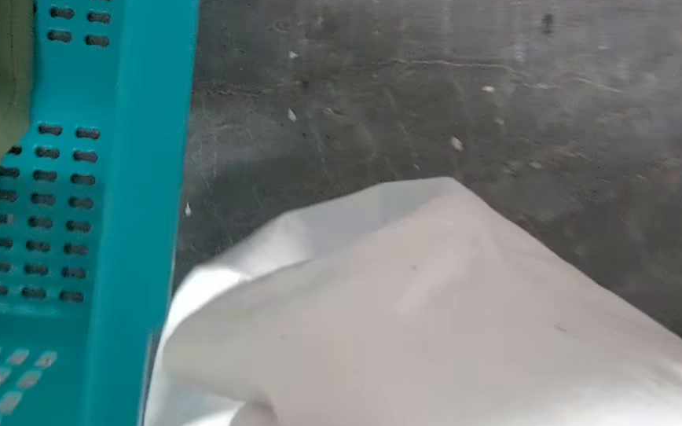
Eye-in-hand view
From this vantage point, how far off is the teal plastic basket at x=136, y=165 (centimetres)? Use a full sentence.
The teal plastic basket at x=136, y=165 sits 11.8 cm from the camera.
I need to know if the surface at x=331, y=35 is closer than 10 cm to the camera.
No
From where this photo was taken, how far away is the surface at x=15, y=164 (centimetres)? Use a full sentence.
The camera is separated from the surface at x=15, y=164 by 20.7 cm.
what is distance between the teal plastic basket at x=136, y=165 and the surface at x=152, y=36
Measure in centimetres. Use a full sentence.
The distance from the teal plastic basket at x=136, y=165 to the surface at x=152, y=36 is 2.8 cm.
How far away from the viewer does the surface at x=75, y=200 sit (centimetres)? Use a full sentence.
Measured from the camera, the surface at x=75, y=200 is 21.2 cm away.
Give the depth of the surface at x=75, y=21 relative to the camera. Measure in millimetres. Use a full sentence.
The distance between the lens and the surface at x=75, y=21 is 211 mm.
